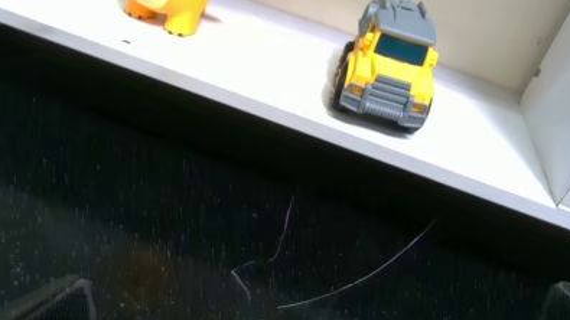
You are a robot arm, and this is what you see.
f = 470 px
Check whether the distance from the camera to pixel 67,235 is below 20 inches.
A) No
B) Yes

B

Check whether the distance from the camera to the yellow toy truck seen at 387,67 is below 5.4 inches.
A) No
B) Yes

A

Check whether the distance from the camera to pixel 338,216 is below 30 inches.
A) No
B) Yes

B

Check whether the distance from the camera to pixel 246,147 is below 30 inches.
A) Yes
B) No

A

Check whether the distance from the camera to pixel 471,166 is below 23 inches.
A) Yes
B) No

A

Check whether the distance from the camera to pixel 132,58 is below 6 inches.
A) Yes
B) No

B

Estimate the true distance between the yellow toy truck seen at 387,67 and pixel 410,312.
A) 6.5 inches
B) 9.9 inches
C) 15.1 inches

A

